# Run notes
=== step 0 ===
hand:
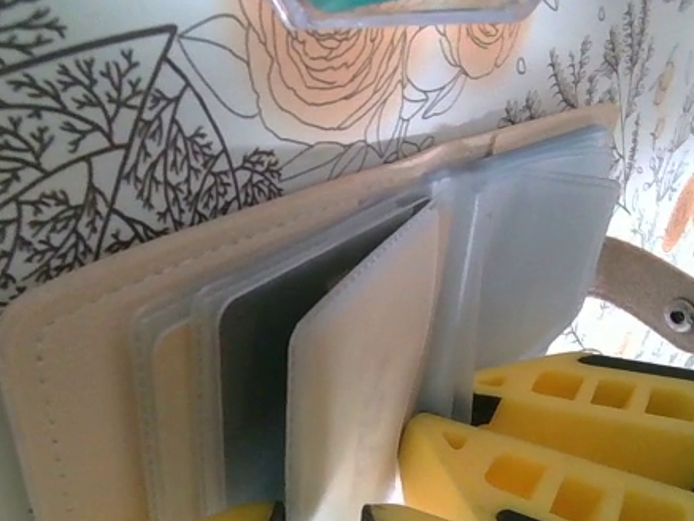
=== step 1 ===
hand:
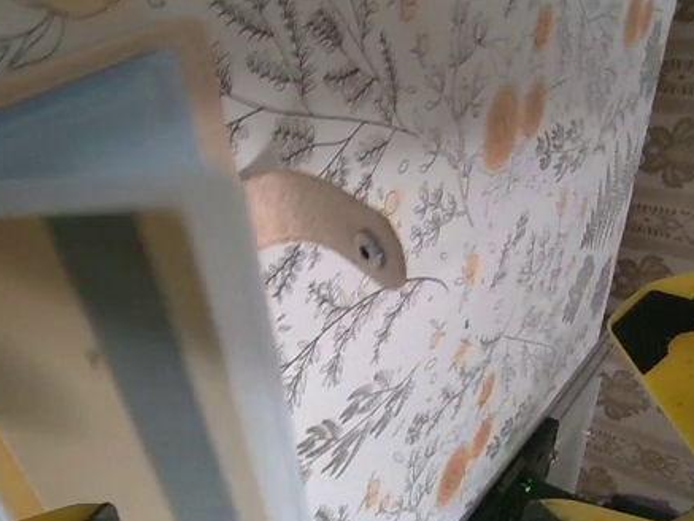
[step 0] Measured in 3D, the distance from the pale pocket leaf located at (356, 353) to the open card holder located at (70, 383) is 5 cm.
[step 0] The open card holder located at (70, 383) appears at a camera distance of 7 cm.
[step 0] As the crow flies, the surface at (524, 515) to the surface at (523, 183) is 7 cm.
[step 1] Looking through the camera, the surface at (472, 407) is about 36 cm away.
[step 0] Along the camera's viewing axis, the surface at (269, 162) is 9 cm out.
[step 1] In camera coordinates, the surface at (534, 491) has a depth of 47 cm.
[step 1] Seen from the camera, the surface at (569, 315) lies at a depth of 51 cm.
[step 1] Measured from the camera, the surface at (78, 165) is 12 cm away.
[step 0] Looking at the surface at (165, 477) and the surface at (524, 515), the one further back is the surface at (524, 515).
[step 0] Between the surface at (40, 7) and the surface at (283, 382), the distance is 6 cm.
